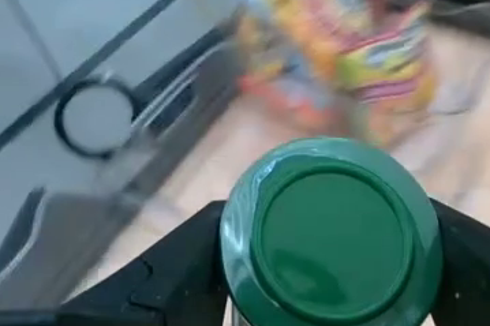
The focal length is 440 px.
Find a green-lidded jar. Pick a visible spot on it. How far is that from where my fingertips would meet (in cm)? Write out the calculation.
Where the fingertips would meet: at (317, 213), depth ≈ 11.0 cm
Green-lidded jar: at (332, 253), depth ≈ 8.4 cm
Ahead = object depth - fingertip depth = 8.4 - 11.0 = -2.6 cm
Right of the fingertips ≈ 0.0 cm
Down from the fingertips ≈ 0.3 cm
Total distance = √(ahead² + right² + down²) = √((-2.6)² + 0.0² + 0.3²) = 2.6 cm
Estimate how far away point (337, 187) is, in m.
0.09
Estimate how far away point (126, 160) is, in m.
0.39
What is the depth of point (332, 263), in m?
0.08
